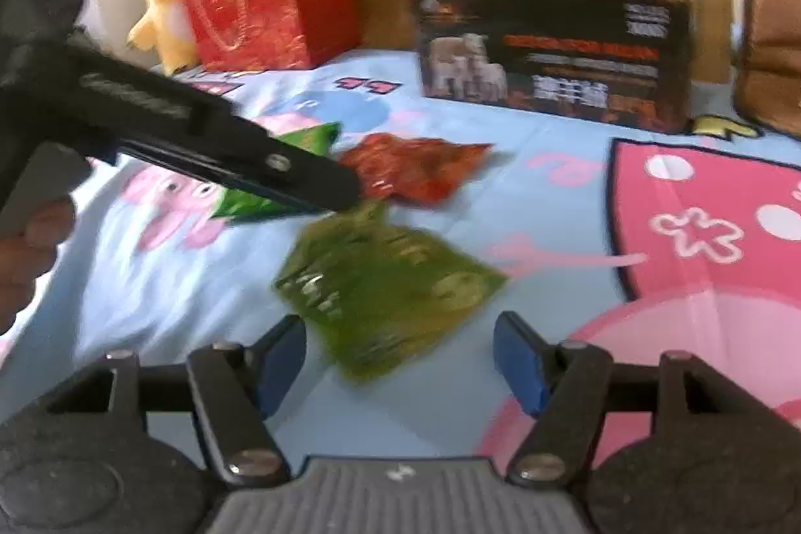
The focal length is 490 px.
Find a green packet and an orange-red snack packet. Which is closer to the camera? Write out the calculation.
Green packet: at (383, 290), depth ≈ 18.2 cm
Orange-red snack packet: at (415, 170), depth ≈ 24.3 cm
Compare the depths: 18.2 < 24.3
Closer to the camera: green packet
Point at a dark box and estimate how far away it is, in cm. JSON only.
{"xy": [588, 47], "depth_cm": 26.4}
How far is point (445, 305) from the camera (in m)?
0.17
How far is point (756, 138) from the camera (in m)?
0.23
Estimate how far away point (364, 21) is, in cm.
55.0
